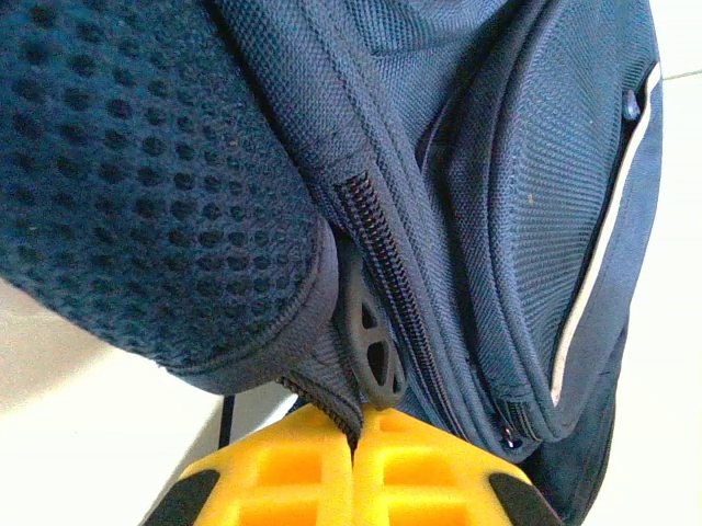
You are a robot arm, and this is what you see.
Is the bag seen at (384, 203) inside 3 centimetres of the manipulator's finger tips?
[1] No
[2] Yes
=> [1]
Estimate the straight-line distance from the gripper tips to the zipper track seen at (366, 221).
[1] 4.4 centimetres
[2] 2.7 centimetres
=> [1]
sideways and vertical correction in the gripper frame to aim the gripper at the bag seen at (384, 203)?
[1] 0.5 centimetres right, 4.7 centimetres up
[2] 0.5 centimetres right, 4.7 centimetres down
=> [1]
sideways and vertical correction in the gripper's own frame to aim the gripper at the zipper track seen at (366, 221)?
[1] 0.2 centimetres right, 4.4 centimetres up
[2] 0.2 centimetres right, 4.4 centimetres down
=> [1]
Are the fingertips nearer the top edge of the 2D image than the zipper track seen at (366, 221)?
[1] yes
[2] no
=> [2]
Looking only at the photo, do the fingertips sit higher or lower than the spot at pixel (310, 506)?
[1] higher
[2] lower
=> [1]
